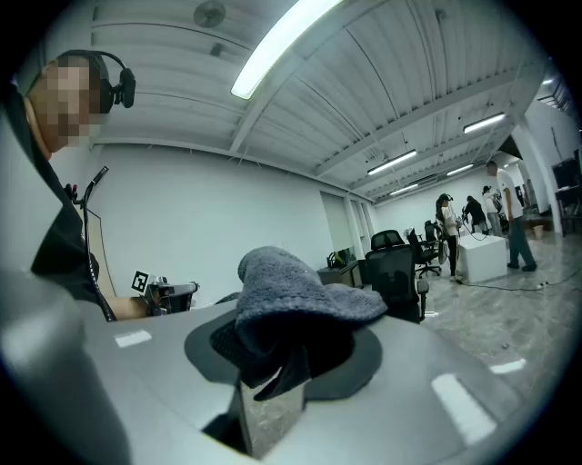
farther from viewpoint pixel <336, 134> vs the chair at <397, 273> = Pixel <336, 134>.
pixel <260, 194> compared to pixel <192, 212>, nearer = Pixel <192, 212>.
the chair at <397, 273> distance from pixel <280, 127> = 2.40 meters.
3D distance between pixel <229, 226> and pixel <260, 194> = 0.77 meters.
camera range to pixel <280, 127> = 1.77 meters.
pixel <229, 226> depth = 1.77 meters.
